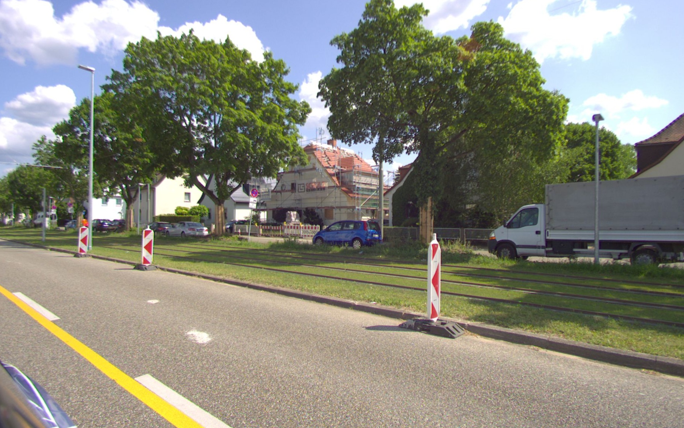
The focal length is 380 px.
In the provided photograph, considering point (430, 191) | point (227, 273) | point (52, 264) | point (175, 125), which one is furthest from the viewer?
point (175, 125)

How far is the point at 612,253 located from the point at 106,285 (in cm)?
1463

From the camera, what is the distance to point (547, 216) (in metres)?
13.5

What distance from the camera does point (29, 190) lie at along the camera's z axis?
57856 mm

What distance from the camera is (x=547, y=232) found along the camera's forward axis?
13.4m

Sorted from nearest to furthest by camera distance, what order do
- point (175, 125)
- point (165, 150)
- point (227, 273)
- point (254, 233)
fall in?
point (227, 273) → point (175, 125) → point (165, 150) → point (254, 233)

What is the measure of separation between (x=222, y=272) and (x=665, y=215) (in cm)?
1296

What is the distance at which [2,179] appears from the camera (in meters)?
76.7

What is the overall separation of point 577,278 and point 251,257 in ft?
37.5

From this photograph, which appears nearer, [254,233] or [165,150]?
[165,150]

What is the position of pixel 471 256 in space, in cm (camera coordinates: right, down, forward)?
(487, 156, 1434)

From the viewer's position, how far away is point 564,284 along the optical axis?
902 centimetres

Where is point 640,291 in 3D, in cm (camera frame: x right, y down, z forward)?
(632, 158, 809)

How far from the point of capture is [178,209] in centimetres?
5086

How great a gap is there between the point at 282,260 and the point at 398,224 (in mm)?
19971

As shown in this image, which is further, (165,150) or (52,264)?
(165,150)

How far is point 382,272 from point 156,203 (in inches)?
2281

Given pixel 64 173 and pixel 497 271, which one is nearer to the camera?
pixel 497 271

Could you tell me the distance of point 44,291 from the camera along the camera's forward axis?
24.5 ft

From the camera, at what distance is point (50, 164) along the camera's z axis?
146 feet

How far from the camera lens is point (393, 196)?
33.7 meters

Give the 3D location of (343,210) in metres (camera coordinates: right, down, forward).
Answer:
(0.12, -0.37, 37.53)

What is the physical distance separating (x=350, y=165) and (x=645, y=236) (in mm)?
30465
